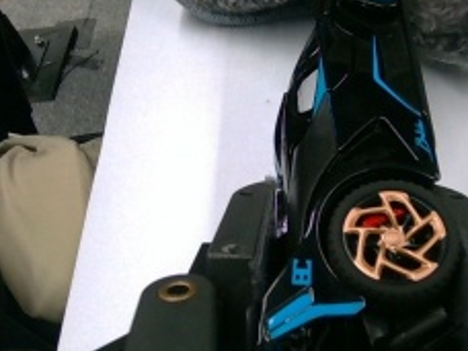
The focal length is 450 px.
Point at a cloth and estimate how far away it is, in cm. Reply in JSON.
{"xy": [31, 210], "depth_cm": 27.1}
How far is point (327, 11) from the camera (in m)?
0.112
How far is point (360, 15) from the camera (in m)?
0.109
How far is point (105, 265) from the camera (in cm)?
14.6
